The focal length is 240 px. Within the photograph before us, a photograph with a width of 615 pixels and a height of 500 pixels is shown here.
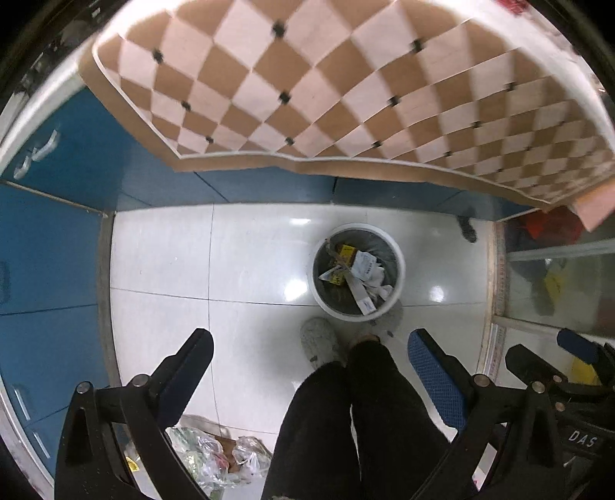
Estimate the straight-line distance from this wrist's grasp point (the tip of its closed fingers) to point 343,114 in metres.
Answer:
0.237

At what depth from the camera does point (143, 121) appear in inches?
8.70

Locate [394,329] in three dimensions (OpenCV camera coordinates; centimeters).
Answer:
(31.6, 25.8, 83.9)

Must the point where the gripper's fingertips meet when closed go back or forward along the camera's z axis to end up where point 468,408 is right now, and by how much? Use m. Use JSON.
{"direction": "back", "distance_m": 0.072}

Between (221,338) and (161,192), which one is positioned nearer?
(161,192)

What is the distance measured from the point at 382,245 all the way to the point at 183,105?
0.555m

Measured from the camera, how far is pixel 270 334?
0.838 metres

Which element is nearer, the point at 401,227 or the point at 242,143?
the point at 242,143

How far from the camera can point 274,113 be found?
9.33 inches

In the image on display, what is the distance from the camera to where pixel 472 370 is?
830 millimetres

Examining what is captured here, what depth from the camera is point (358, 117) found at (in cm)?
24.2

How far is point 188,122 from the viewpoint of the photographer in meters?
0.245

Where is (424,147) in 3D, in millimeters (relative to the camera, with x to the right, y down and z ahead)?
(164, -165, 288)

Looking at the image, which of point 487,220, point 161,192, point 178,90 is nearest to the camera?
point 178,90

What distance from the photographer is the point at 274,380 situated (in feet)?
2.713

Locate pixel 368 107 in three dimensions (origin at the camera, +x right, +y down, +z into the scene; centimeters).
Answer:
(6.5, -17.5, 22.4)

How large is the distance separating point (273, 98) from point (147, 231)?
94.5cm

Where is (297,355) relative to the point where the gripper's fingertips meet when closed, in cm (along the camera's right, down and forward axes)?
(-5.0, 31.8, 70.3)

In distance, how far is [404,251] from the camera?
2.786 feet

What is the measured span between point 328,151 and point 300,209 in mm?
544

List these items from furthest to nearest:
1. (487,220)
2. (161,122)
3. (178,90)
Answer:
(487,220) → (161,122) → (178,90)

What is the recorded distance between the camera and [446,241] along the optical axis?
33.47 inches

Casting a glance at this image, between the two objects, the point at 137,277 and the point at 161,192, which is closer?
the point at 161,192

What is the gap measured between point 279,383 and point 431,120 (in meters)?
0.924

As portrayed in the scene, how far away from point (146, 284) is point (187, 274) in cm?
23.8

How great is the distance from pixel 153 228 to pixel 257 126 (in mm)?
863

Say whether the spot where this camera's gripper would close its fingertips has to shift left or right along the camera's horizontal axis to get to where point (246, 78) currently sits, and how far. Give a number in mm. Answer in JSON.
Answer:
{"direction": "left", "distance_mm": 66}
